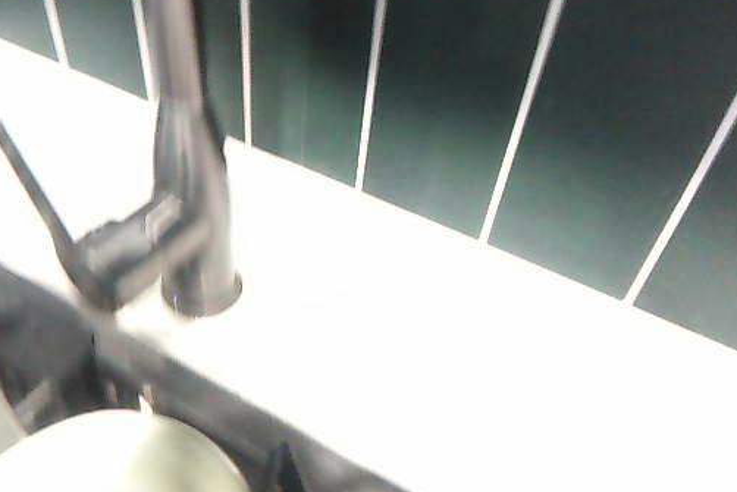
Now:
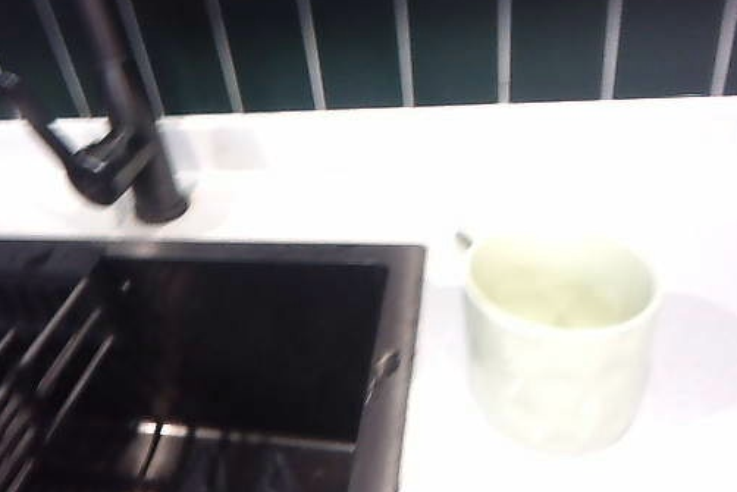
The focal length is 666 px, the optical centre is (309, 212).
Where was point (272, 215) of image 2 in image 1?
[345, 374]
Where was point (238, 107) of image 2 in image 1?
[355, 183]
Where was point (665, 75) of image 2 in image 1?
out of view
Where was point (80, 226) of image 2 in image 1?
hidden
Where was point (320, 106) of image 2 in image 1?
[477, 237]
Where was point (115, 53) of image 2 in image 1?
[188, 92]
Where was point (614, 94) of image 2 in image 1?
out of view
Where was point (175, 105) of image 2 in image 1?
[268, 140]
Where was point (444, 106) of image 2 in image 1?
[677, 326]
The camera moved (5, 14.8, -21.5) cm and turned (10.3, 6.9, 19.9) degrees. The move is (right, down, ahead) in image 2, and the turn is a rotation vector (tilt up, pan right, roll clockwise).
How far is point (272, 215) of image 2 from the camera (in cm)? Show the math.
In image 1: (345, 374)
Lens distortion: small
Without the rotation = (345, 374) rotated by (-10.3, -6.9, -19.9) degrees = (343, 495)
Disparity in y = 495 − 215 = 280 px
Pixels from centre = 495 − 212 = 283 px
Depth = (focal length × move down − pixels from centre × move ahead) / disparity = (666 × 14.8 − 283 × (-21.5)) / 280 = (9856.8 − (-6084.5)) / 280 = 15941.3 / 280 = 56.9 cm
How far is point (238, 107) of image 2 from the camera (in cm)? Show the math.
In image 1: (355, 183)
Lens distortion: small
Without the rotation = (355, 183) rotated by (-10.3, -6.9, -19.9) degrees = (284, 301)
Disparity in y = 301 − 107 = 194 px
Pixels from centre = 301 − 212 = 89 px
Depth = (focal length × move down − pixels from centre × move ahead) / disparity = (666 × 14.8 − 89 × (-21.5)) / 194 = (9856.8 − (-1913.5)) / 194 = 11770.3 / 194 = 60.7 cm
